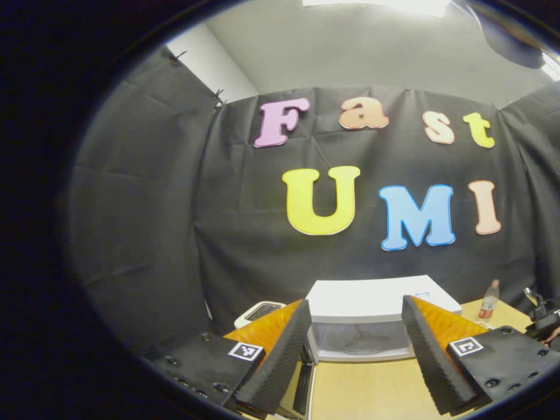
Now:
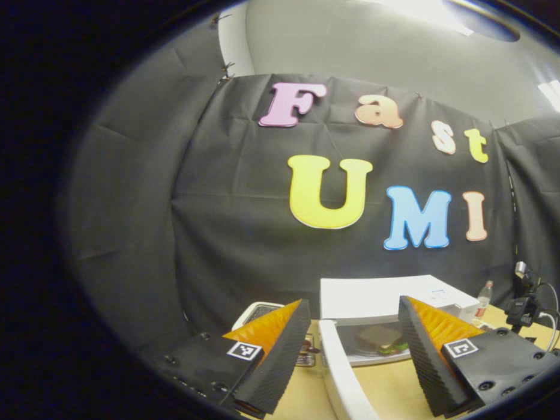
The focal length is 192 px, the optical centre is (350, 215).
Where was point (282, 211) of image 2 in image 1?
[283, 222]
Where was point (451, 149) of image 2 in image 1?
[449, 138]
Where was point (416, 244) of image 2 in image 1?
[417, 242]
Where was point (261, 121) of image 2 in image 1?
[256, 143]
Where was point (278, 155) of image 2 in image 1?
[275, 173]
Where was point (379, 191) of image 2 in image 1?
[373, 193]
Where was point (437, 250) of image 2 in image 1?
[443, 247]
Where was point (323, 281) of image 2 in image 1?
[317, 283]
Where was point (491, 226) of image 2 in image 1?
[505, 216]
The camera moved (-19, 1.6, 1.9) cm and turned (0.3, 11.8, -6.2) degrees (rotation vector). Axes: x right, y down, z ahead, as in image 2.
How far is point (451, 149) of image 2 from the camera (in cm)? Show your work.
Match in image 1: (449, 138)
Lens distortion: too large to triangulate
Depth ≈ 92.6 cm
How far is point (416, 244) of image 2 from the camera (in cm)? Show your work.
Match in image 1: (417, 242)
Lens distortion: small
Corrected for the turn = (417, 242) rotated by (-0.3, -11.8, 6.2) degrees = (372, 246)
Disparity in x = 372 − 416 = -44 px
Pixels from centre = 372 − 350 = 22 px
Depth = (focal length × move right − pixels from centre × move ahead) ÷ disparity = (192 × (-19) − 22 × 1.9) ÷ (-44) = (-3648 − 41.8) ÷ (-44) = -3689.8 ÷ (-44) = 83.9 cm
